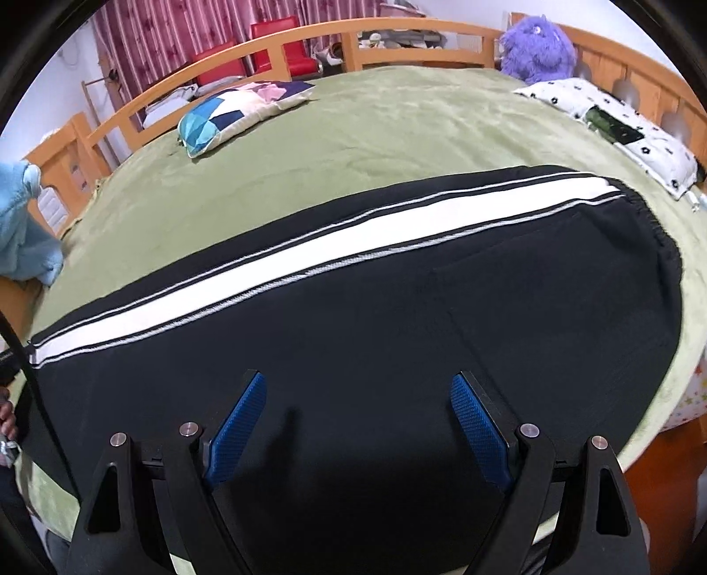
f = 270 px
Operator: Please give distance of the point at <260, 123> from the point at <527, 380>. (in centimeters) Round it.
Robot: around 70 cm
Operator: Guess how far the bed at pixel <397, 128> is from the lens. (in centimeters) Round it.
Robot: around 40 cm
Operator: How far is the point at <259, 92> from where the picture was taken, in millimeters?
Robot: around 489 mm
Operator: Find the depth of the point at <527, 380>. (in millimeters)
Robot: around 129 mm
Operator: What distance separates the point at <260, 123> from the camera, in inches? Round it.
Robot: around 21 in
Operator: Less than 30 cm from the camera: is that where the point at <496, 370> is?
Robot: yes
